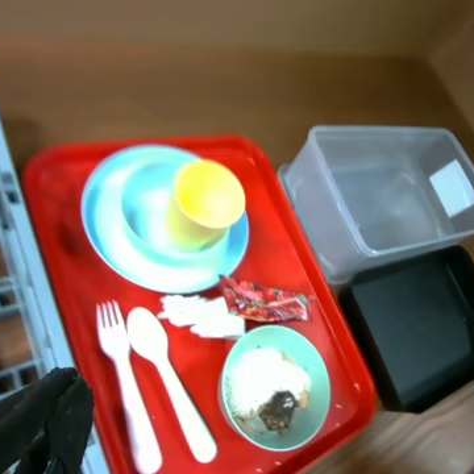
If the light blue plate at (x=129, y=182) gets towed away from the middle of the image, which side goes first, right or left?
A. left B. right
A
Rotating the image by a full turn, which half holds the light blue plate at (x=129, y=182), right or left?
A. right B. left
B
